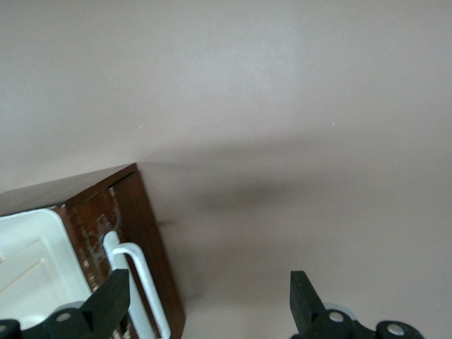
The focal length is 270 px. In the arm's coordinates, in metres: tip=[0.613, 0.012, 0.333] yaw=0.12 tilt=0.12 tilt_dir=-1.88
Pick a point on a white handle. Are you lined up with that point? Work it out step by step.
White handle: at (147, 282)
Going straight down, the gripper lands at: (229, 151)
Gap right in the image ≈ -0.107 m
Gap up in the image ≈ -0.148 m
Image right, in the arm's axes = (cos(yaw), sin(yaw)) = (cos(0.12), sin(0.12)) = (0.993, 0.120)
Image up, in the arm's axes = (-sin(yaw), cos(yaw)) = (-0.120, 0.993)
Move = gap right · image right + gap up · image up = -0.107 · (0.993, 0.120) + (-0.148) · (-0.120, 0.993) = (-0.088, -0.160) m
Target = tip + move = (0.613, 0.012) + (-0.088, -0.160) = (0.525, -0.148) m
Length of the move = √((-0.088)² + (-0.160)²) = 0.183 m
Lined up (within 0.02 m)? 0.183 ≥ 0.02, so no
